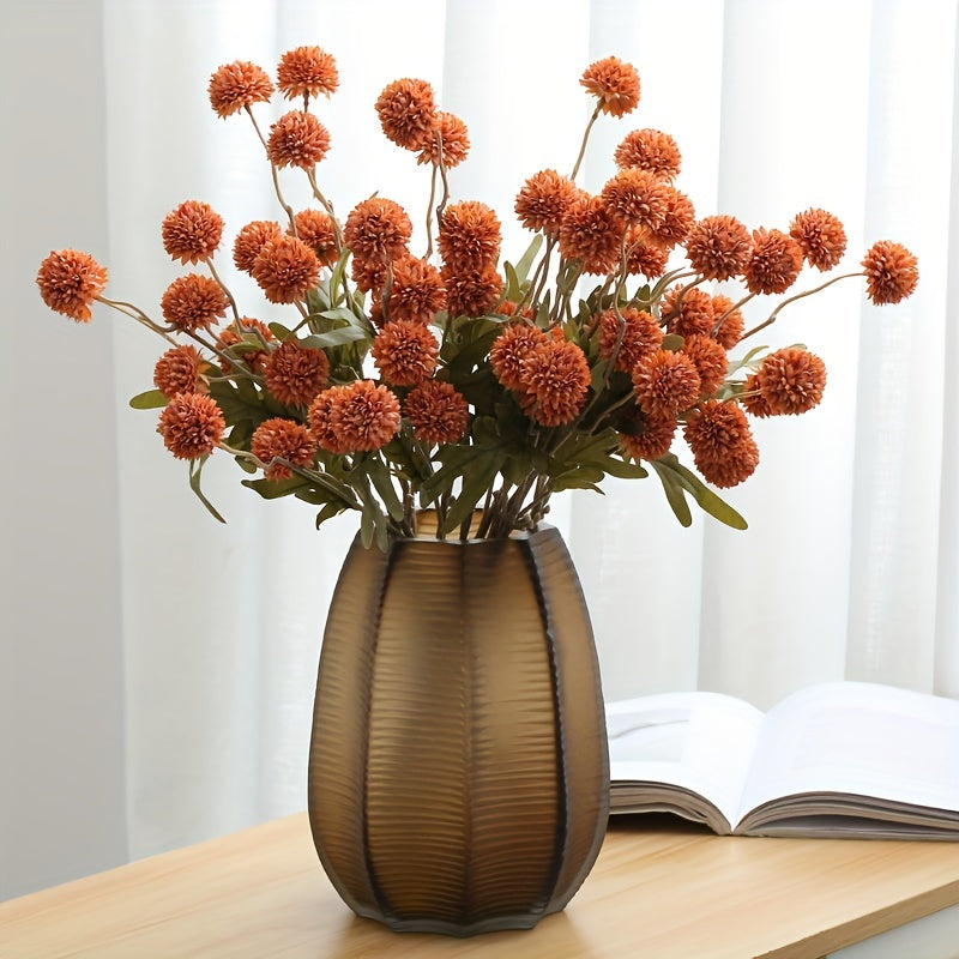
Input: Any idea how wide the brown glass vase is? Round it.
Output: ~0.2 metres
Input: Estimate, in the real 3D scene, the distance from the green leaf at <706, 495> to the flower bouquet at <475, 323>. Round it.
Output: ~0.2 metres
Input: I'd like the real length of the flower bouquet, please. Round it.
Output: ~0.5 metres
